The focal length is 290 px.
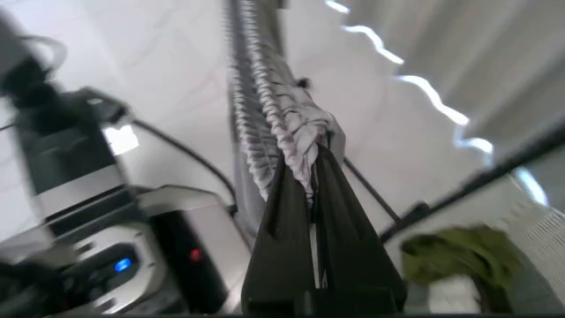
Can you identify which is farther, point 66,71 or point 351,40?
point 351,40

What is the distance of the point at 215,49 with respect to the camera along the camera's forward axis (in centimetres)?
139.8

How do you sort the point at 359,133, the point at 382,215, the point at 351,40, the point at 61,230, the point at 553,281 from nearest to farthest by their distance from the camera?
the point at 61,230 → the point at 553,281 → the point at 382,215 → the point at 359,133 → the point at 351,40

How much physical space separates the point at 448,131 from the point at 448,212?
0.39 meters

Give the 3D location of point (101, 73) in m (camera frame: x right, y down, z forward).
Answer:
(-0.791, -0.377, 1.256)

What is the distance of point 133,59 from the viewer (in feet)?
4.32

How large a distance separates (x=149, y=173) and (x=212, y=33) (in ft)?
2.66

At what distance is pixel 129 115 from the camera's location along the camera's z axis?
1.17m

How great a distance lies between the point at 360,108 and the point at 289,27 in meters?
0.60

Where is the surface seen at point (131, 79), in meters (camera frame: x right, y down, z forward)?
(-0.658, -0.349, 1.259)

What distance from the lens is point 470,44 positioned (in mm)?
1081

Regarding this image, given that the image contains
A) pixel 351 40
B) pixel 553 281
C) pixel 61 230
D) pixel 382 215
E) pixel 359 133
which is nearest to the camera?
pixel 61 230

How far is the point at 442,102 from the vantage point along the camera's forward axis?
1.29m

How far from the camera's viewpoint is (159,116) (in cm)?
118.5

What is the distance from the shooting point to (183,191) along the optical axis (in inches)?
30.98

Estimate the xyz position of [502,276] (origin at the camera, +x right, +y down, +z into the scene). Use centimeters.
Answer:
(38.6, 20.5, 48.5)

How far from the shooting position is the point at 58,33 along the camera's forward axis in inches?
52.75

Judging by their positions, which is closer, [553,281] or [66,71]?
[553,281]

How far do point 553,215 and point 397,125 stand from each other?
681 mm

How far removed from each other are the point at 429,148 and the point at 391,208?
342 millimetres

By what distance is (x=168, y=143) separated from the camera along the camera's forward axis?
1.13 metres

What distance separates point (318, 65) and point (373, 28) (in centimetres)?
37.4

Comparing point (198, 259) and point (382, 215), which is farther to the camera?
point (382, 215)
